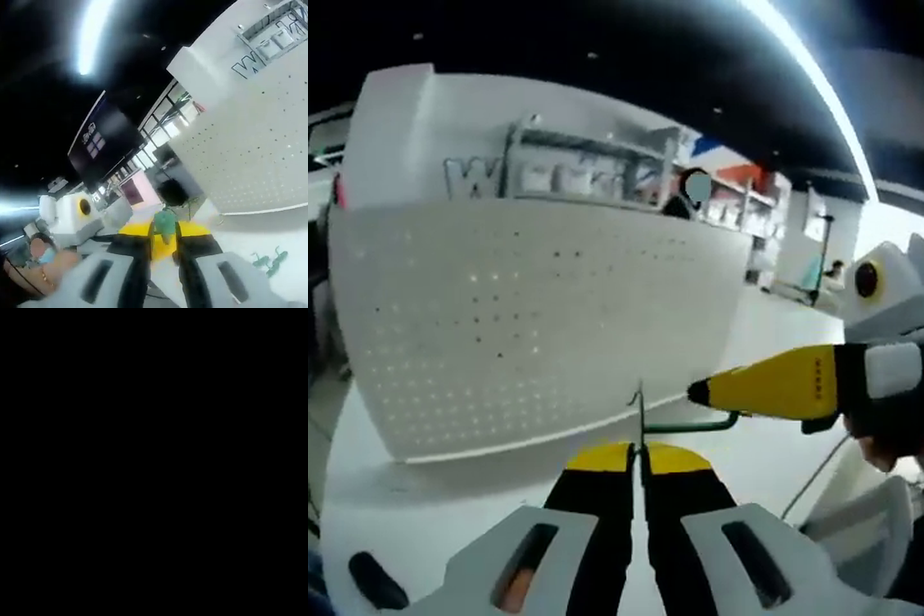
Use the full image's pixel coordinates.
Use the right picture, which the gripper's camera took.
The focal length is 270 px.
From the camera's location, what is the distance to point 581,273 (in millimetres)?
353

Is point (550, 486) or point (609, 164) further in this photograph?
point (609, 164)

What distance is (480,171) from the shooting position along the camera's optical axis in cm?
215.5

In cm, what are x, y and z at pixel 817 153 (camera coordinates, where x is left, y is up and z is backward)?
(-297.9, 238.5, -279.2)

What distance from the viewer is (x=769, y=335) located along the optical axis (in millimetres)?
997

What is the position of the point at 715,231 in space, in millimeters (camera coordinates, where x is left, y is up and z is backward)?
(-179, 140, -459)

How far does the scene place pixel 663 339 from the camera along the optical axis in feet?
1.571

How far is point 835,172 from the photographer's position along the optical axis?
308.9 cm

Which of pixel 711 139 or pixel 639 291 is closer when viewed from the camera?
pixel 639 291

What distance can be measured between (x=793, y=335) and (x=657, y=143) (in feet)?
8.689

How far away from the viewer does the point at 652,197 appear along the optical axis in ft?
9.003

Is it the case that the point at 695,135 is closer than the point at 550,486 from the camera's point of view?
No

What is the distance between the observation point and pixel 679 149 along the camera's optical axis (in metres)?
2.582

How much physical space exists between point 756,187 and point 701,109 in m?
1.894

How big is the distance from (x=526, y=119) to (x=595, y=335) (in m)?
2.143

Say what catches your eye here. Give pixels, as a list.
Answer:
- thin green wire hook [688, 425]

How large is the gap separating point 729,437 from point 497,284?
0.481m

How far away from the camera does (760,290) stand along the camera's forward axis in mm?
1858
